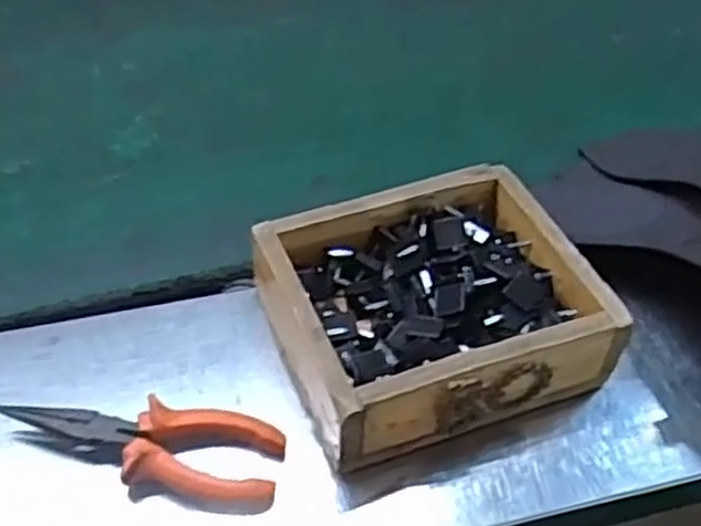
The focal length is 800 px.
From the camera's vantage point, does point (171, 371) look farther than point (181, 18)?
No

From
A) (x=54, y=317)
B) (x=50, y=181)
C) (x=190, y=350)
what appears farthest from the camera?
(x=50, y=181)

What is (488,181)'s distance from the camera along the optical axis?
54.3cm

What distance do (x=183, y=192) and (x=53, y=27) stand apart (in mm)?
324

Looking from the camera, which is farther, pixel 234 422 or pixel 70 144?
pixel 70 144

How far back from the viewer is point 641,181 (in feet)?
1.95

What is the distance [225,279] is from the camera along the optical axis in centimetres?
57.4

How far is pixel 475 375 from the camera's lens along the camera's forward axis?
1.407ft

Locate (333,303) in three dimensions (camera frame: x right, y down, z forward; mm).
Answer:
(-11, 26, 507)

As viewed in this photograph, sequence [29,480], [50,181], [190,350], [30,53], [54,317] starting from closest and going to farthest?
[29,480] → [190,350] → [54,317] → [50,181] → [30,53]

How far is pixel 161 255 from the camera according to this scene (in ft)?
1.93

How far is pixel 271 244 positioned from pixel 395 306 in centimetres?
8.5

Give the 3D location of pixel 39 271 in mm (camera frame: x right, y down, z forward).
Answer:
(-228, 6, 578)

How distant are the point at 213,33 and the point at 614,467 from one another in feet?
1.85

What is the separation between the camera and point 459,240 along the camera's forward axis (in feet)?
1.71

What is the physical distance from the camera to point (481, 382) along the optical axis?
17.11 inches

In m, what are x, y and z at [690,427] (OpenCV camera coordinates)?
(0.200, 0.096, 0.482)

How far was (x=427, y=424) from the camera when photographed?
445 millimetres

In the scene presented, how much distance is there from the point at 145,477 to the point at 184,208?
9.82 inches

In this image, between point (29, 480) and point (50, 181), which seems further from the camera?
point (50, 181)

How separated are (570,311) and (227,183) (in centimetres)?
28.5

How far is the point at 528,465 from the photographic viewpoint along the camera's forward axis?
46.5 cm

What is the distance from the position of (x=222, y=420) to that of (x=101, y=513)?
0.08 metres
